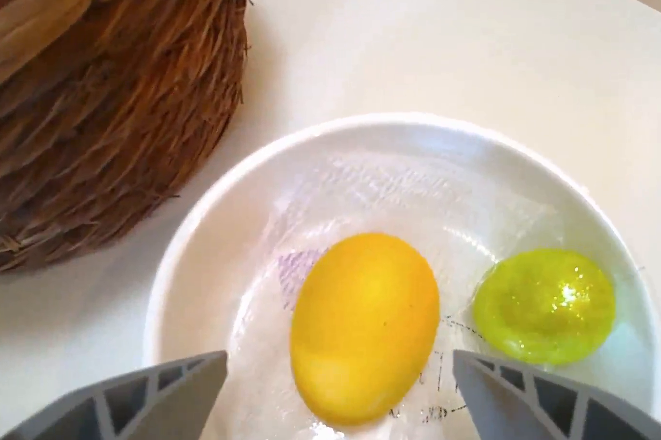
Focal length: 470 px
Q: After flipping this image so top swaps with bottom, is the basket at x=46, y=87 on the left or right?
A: Left.
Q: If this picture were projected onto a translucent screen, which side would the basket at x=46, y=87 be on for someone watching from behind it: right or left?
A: Right.
